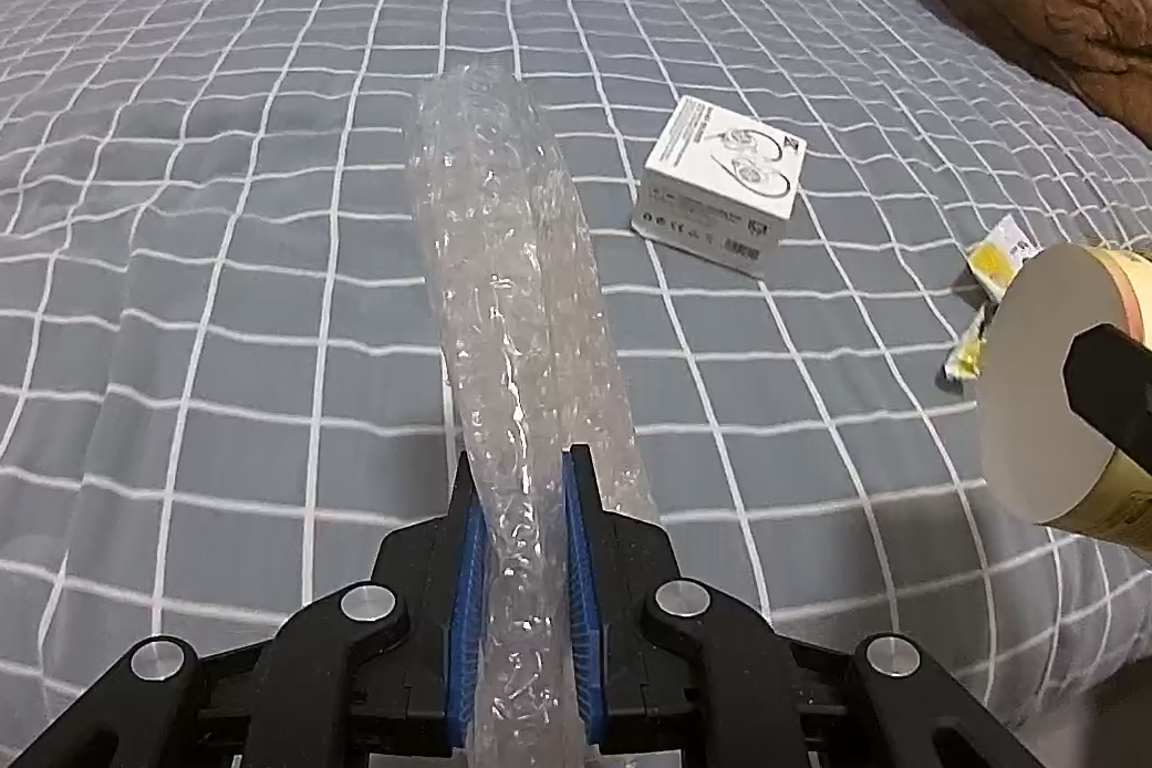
A gripper closing on the white earphone box needs an opening of about 0.068 meters.
The range from the camera to the grey checked bed sheet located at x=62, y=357 is 0.233 meters.
The white earphone box appears at a camera distance of 0.290 meters.
